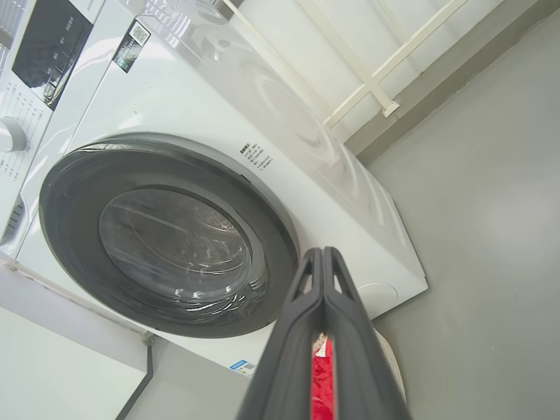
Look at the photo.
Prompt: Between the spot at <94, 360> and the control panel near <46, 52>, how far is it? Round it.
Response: About 200 centimetres.

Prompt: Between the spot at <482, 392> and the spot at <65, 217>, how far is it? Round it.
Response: About 77 centimetres.

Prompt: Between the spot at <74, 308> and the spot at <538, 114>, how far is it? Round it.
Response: About 256 centimetres.

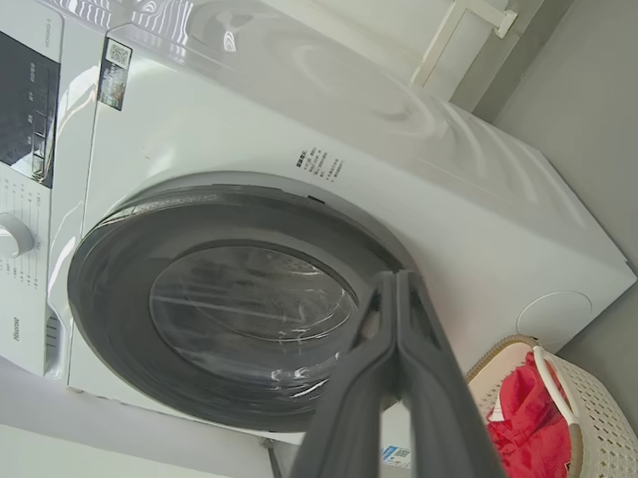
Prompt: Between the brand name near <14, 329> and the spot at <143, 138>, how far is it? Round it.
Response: About 42 centimetres.

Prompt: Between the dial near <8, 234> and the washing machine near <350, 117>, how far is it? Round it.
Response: About 45 centimetres.

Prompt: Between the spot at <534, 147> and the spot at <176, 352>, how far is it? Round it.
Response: About 88 centimetres.

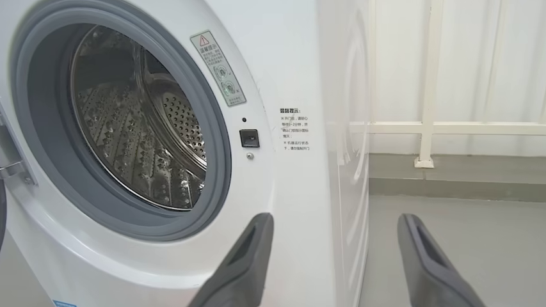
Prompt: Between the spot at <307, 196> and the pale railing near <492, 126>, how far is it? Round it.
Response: About 107 centimetres.

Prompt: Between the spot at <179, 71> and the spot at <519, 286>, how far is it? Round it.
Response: About 84 centimetres.

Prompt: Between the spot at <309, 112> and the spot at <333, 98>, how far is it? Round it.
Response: About 5 centimetres.

